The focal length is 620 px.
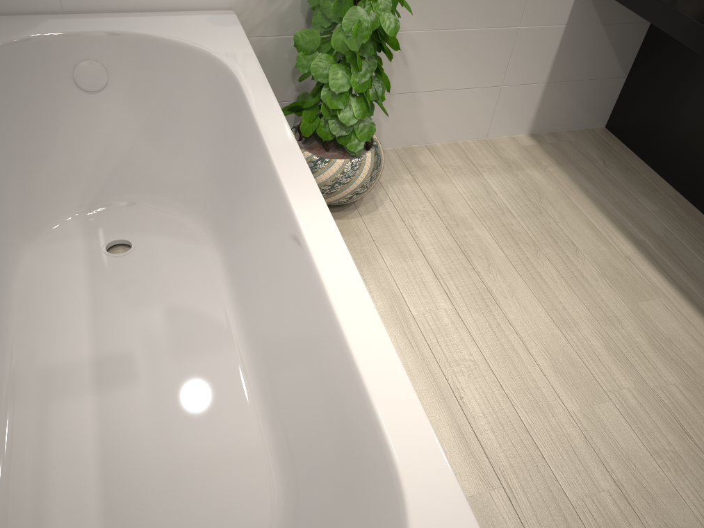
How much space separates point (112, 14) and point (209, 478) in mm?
1509

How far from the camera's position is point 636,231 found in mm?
2593

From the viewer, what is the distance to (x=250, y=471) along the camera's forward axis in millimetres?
1600

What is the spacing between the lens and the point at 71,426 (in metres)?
1.64

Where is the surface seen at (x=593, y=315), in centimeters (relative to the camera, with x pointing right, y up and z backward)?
(86, -18, -221)

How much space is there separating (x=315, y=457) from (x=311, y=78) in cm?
140

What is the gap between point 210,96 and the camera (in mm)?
1975

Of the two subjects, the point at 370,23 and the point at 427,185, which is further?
the point at 427,185

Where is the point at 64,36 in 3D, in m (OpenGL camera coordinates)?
(-0.90, 0.71, -1.91)

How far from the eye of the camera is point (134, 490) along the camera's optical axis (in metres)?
1.53

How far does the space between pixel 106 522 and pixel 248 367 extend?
540mm

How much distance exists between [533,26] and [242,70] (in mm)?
1439

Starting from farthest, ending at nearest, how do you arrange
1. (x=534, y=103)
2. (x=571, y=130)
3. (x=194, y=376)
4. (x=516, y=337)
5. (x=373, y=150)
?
1. (x=571, y=130)
2. (x=534, y=103)
3. (x=373, y=150)
4. (x=516, y=337)
5. (x=194, y=376)

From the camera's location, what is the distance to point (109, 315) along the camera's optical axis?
192 centimetres

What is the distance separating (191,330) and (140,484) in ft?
1.65

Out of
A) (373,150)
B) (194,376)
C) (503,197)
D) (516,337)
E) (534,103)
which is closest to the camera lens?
(194,376)

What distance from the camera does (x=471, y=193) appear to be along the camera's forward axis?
8.73 ft

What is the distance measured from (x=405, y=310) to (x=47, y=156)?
1.32 metres

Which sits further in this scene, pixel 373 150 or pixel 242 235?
pixel 373 150

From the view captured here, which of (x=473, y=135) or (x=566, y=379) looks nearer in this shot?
(x=566, y=379)

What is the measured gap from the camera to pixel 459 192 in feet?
8.72

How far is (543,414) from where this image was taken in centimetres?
188

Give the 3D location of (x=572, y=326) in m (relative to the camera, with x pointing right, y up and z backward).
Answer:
(0.77, -0.22, -2.16)
